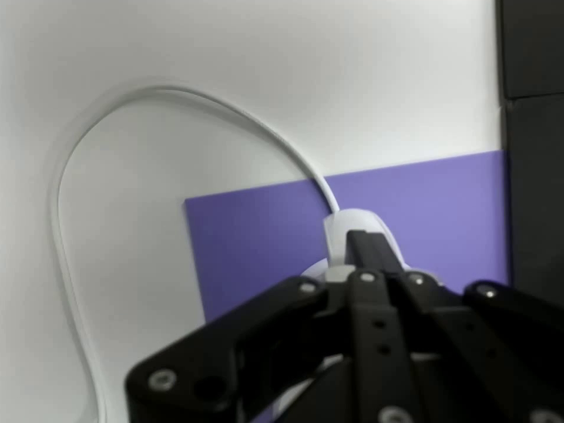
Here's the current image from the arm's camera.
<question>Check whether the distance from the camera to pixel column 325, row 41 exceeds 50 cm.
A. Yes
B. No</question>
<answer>B.</answer>
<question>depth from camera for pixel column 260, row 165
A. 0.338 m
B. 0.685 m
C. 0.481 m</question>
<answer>A.</answer>
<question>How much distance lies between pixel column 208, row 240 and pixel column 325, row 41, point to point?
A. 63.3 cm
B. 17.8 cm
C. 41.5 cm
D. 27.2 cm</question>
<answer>B.</answer>
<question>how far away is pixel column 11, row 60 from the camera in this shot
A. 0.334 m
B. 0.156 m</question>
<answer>A.</answer>
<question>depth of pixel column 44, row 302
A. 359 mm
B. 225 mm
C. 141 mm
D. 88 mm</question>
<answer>A.</answer>
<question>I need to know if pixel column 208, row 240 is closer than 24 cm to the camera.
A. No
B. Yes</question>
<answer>A.</answer>
